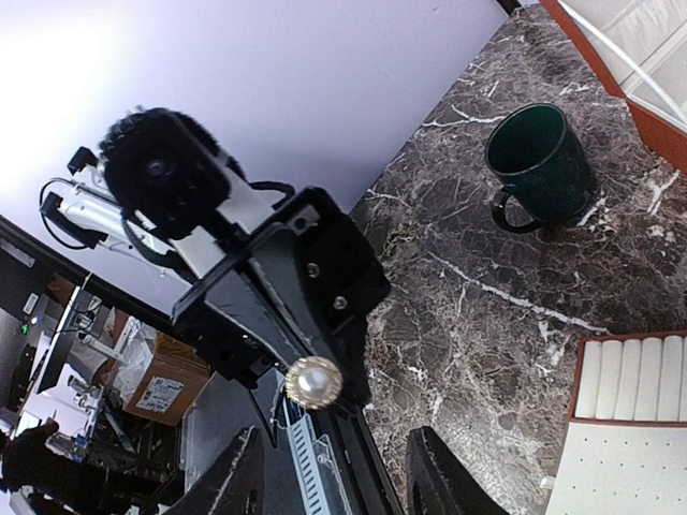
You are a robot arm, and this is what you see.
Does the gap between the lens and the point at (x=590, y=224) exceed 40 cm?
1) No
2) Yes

1) No

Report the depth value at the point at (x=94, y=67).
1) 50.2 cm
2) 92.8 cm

1) 50.2 cm

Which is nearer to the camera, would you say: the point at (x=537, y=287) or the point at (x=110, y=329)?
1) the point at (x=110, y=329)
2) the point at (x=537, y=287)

2) the point at (x=537, y=287)

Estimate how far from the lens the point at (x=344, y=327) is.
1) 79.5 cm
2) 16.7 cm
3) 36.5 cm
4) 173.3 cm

2) 16.7 cm

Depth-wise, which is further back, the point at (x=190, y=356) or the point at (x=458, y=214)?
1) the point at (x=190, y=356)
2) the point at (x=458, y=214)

1) the point at (x=190, y=356)

